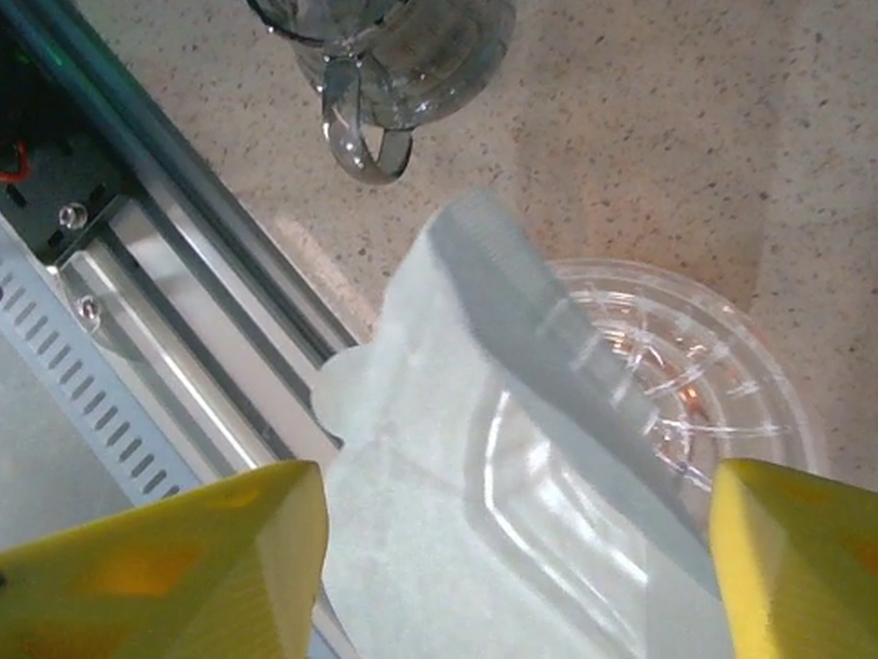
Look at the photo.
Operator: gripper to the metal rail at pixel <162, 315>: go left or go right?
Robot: Left.
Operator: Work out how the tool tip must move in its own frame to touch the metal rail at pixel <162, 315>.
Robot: Left 7.3 inches / down 5.2 inches / forward 9.7 inches.
